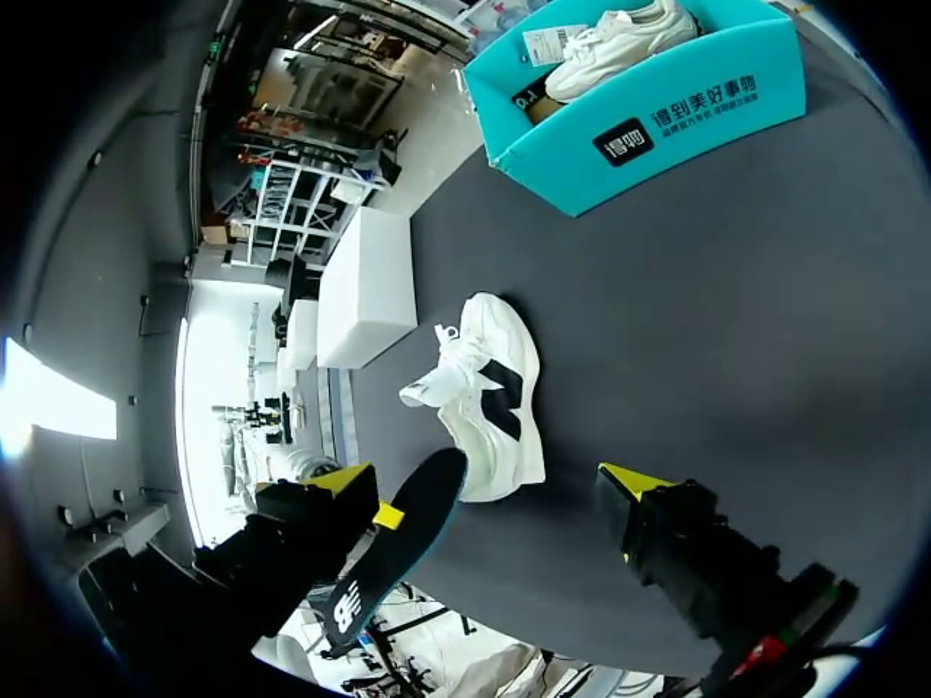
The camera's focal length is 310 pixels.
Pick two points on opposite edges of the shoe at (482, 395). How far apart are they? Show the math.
True size ≈ 24.5 cm
Endpoints: (442, 327), (533, 481)
Size in pixels = √((533 − 442)² + (481 − 327)²) = 179 px
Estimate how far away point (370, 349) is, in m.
0.739
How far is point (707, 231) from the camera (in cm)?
24.5
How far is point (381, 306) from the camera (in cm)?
59.6
